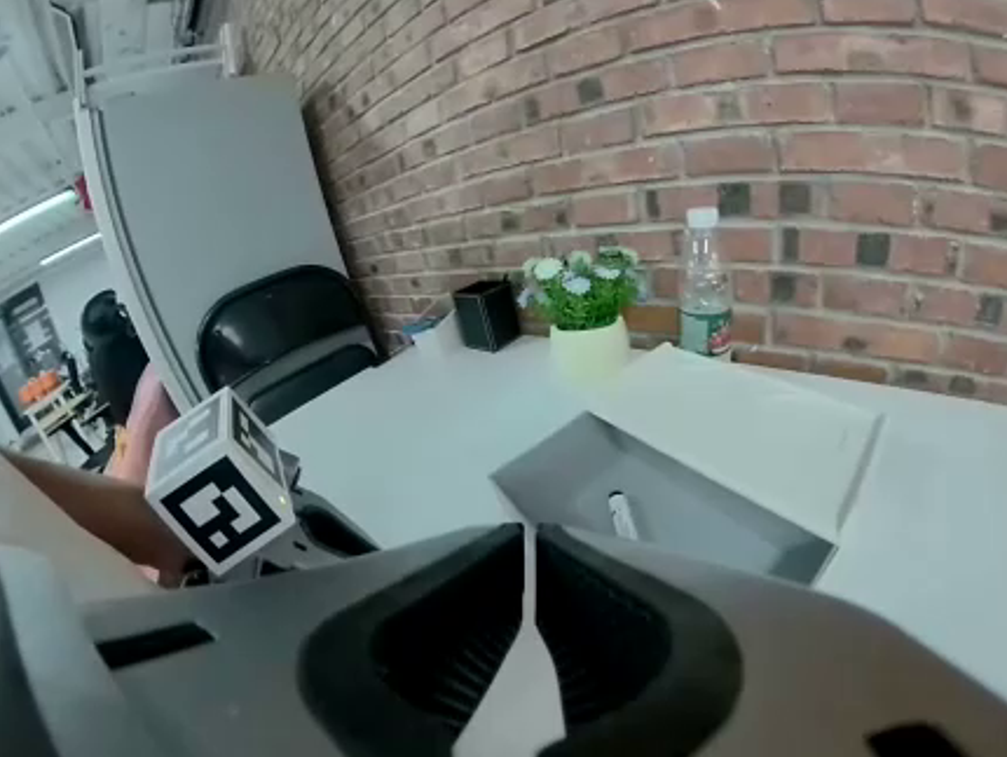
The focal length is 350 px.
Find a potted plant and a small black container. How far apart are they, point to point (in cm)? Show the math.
Potted plant: at (588, 308), depth ~ 49.0 cm
Small black container: at (483, 308), depth ~ 62.9 cm
Offset across the image ~ 17.0 cm
Depth offset = 62.9 - 49.0 = 13.9 cm
Distance = sqrt(offset across the image**2 + depth offset**2) = sqrt(17.0**2 + 13.9**2) = 22.0 cm
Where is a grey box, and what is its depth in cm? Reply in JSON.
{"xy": [563, 481], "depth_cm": 33.5}
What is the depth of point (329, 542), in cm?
24.1
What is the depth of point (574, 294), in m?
0.466
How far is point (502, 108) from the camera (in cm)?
52.1
